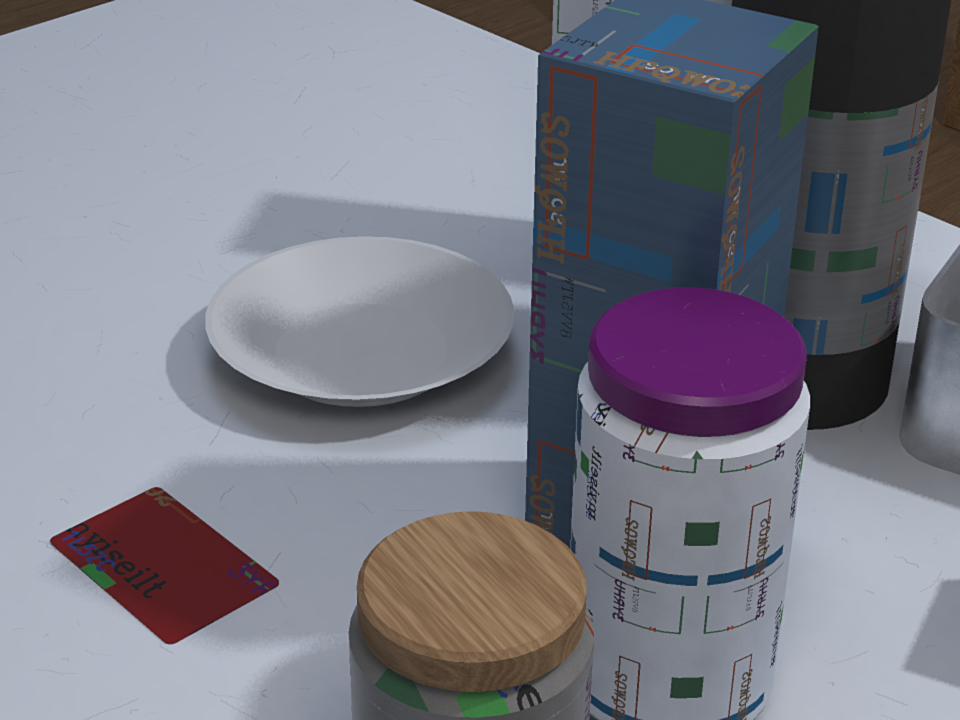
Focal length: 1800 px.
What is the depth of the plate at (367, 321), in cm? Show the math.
Real size ≈ 14.2 cm
Endpoints: (205, 321), (513, 321)
Size in pixels = 513 − 205 = 308 px
Distance from the camera = focal length × real size / size in pixels = 1800 × 14.2 / 308 = 83.0 cm
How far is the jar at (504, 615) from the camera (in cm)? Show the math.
Real size ≈ 6.9 cm
Endpoints: (352, 615), (590, 615)
Size in pixels = 590 − 352 = 238 px
Distance from the camera = focal length × real size / size in pixels = 1800 × 6.9 / 238 = 52.2 cm
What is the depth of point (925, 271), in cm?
92.0
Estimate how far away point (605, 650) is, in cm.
62.2
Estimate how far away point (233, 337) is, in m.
0.831
